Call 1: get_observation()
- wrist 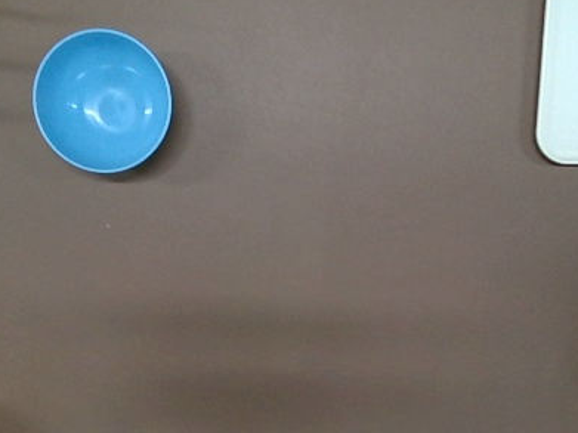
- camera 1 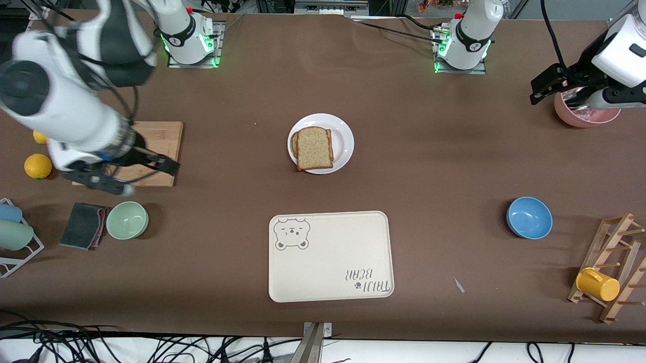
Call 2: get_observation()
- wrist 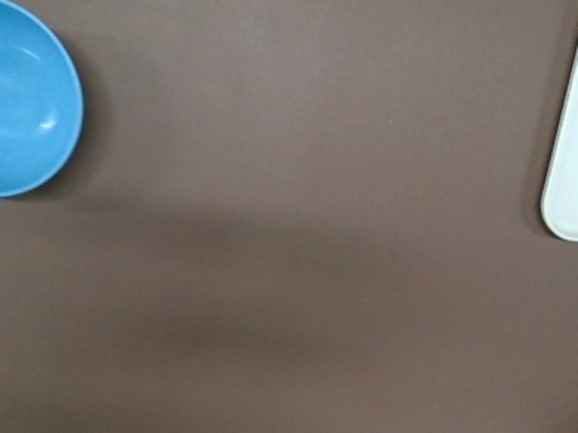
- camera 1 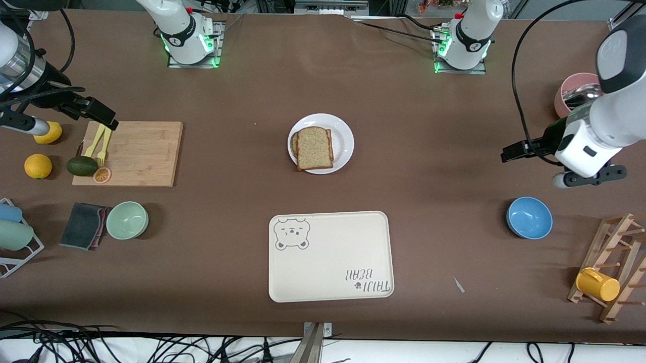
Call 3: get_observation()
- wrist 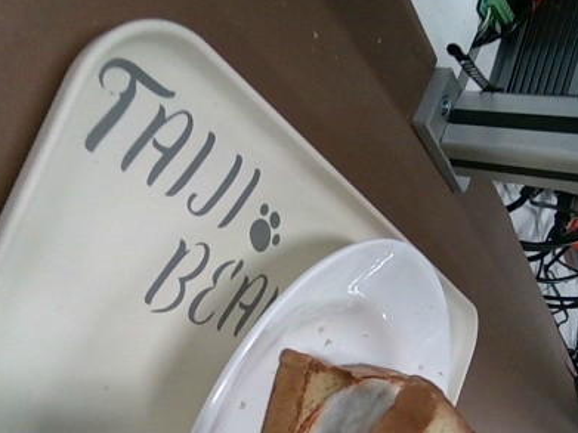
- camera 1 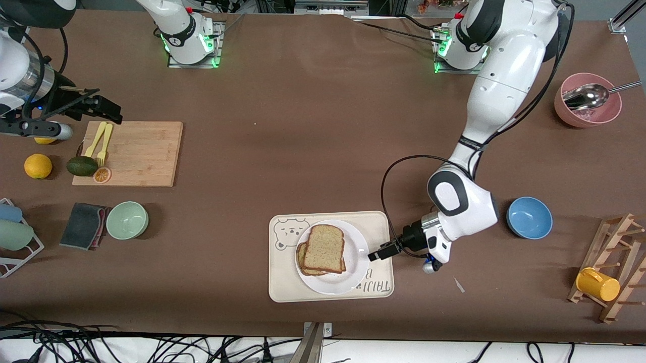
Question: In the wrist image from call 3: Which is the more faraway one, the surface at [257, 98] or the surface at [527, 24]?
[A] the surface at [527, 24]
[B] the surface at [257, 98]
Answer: A

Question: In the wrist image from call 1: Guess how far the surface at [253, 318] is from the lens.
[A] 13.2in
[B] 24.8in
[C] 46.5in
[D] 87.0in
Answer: B

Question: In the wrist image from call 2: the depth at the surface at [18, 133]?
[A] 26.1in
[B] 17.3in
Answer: B

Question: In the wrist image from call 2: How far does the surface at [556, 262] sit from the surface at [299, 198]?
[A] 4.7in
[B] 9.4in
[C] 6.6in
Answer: B

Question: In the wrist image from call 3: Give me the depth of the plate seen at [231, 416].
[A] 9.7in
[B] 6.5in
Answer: A

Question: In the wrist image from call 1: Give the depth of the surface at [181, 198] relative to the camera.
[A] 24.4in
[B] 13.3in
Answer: A

